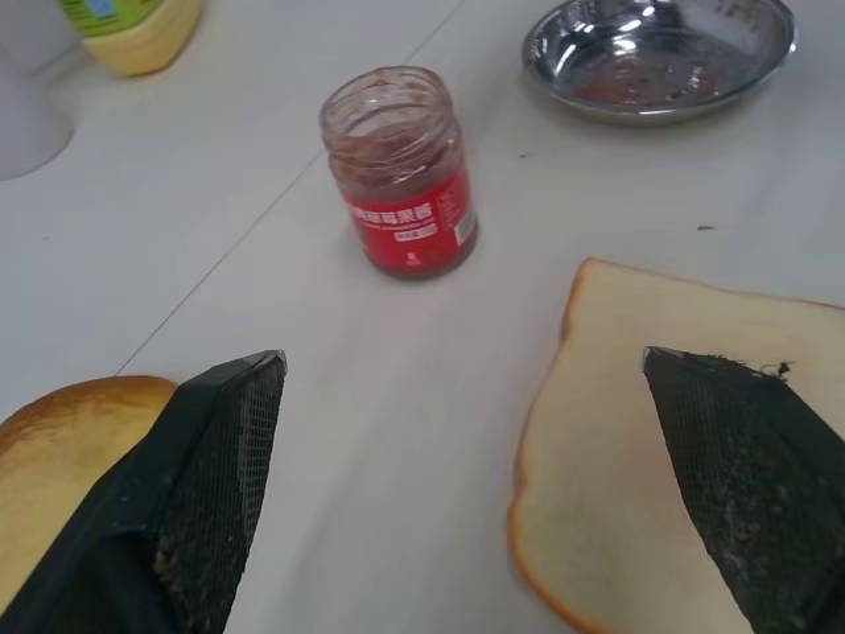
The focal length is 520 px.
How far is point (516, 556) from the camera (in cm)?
16.3
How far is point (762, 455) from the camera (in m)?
0.07
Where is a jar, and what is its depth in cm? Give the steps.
Pixel: (403, 172)
Edges: (370, 72), (438, 275)
Span in pixels = √((438 - 370)² + (275 - 72)²) = 214 px
Physical span ≈ 9.0 cm
Depth = focal length · physical span / span in pixels = 520 · 9.0 / 214 = 21.9 cm
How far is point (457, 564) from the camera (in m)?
0.17
